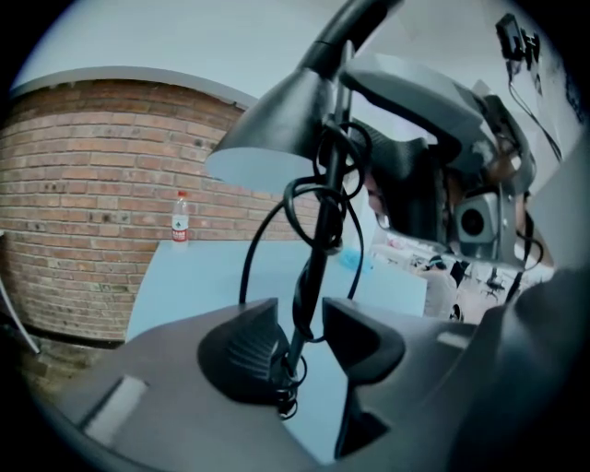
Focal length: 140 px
20 centimetres: is point (193, 135) farther than that from the camera?
Yep
65 centimetres: is point (407, 132) farther than that from the camera?
Yep
40 centimetres: is point (253, 199) farther than that from the camera?
Yep
20 centimetres: is point (171, 189) farther than that from the camera?
Yep
90 centimetres: is point (185, 268) farther than that from the camera?
Nope
20 centimetres: is point (241, 134) farther than that from the camera?
Nope
Can you tell how far point (237, 193) is from the camera? Use a full sentence.
From the lens, point (237, 193) is about 64.5 centimetres away.
